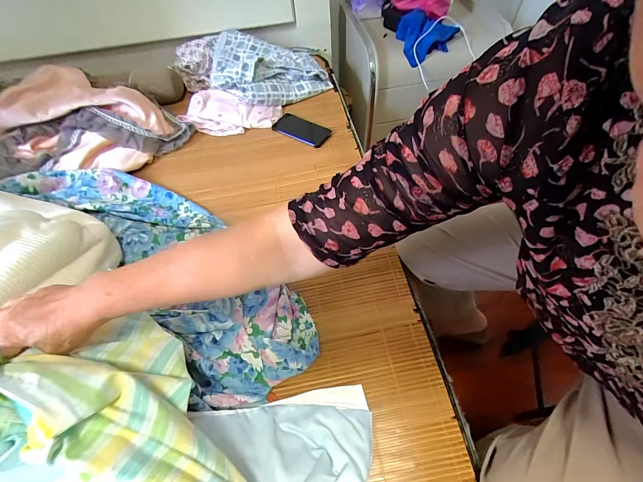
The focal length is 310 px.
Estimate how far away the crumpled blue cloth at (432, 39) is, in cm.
102.7
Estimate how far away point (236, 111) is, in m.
0.855
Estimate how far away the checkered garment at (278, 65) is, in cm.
96.3
